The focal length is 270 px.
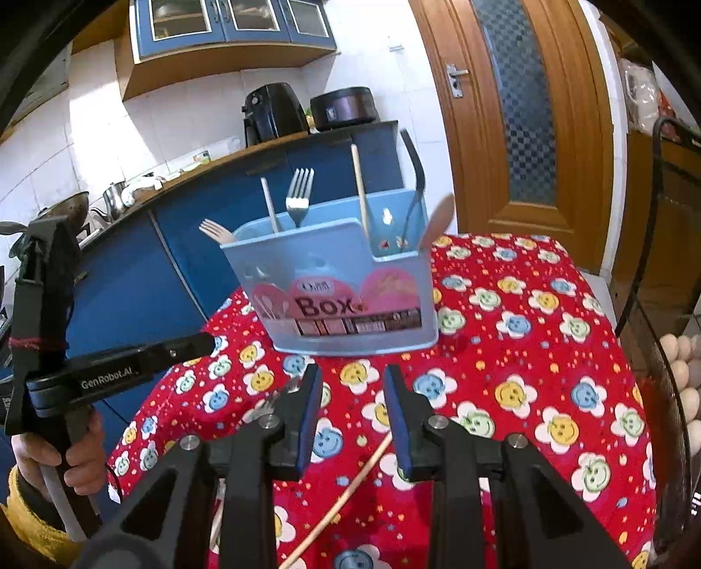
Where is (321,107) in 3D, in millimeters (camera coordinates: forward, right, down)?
(1032, -141, -949)

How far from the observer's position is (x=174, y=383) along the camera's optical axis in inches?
12.05

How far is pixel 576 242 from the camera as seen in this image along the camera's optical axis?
0.98m

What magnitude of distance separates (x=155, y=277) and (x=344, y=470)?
61.7cm

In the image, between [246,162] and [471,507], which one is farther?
[246,162]

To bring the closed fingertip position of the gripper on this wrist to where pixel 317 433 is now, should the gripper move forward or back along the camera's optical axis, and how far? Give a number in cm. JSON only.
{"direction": "forward", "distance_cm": 8.2}

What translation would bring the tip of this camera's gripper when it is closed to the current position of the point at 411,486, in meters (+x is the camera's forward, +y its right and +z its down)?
(0.026, 0.041, 0.093)

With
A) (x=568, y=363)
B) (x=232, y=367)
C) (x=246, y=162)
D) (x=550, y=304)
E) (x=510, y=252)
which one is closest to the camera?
(x=568, y=363)

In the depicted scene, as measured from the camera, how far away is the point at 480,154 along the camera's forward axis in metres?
1.05

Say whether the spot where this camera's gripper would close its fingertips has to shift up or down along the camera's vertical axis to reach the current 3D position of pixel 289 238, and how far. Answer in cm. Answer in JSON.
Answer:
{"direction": "up", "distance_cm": 8.9}

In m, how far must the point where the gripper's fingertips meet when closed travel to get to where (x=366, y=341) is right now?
0.14

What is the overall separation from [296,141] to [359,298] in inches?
30.81

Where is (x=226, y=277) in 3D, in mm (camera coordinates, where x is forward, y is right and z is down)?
(696, -351, -75)

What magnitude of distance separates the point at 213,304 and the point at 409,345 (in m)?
0.61

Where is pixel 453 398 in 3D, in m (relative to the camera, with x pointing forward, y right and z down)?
(0.206, 0.087, 0.079)

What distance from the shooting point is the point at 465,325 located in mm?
268

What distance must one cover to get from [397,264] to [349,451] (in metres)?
0.15

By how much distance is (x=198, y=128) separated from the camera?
2.881ft

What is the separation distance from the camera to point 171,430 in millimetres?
236

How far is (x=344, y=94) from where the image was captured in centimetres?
96.5

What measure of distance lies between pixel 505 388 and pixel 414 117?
1.42m

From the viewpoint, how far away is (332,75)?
3.771ft

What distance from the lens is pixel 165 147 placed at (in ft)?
2.59

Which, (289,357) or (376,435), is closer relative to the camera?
(376,435)

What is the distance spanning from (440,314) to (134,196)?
66.7cm

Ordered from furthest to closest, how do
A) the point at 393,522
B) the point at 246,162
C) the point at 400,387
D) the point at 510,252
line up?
the point at 246,162 > the point at 510,252 > the point at 393,522 > the point at 400,387

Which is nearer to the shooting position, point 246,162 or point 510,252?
point 510,252
